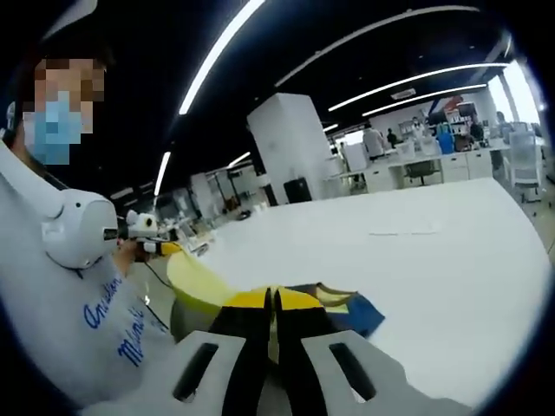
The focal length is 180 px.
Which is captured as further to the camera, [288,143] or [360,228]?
[288,143]

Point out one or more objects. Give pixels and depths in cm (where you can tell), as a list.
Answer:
- white pillar (290, 147): 318.7 cm
- grey printed sweatshirt (95, 329)

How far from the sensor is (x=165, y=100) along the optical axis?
2203 mm

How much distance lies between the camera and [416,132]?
381.2 centimetres

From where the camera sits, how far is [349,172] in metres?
2.576

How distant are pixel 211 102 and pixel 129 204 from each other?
16.306ft

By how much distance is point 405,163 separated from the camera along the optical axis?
1.829 metres

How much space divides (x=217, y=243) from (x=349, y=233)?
98.2 centimetres

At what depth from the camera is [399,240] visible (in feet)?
1.702

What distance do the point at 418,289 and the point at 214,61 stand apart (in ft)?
7.872

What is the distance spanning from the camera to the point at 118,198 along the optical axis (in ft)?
15.334

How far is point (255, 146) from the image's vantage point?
403.2cm

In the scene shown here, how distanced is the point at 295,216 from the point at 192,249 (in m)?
0.857

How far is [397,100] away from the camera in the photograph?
4326 mm

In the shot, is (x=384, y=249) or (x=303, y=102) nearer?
(x=384, y=249)

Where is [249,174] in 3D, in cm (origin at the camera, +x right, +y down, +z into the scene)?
(-78.1, -105.4, 566.0)

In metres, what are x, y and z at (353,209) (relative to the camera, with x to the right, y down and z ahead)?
(0.465, 0.006, 1.014)

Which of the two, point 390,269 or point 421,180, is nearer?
point 390,269
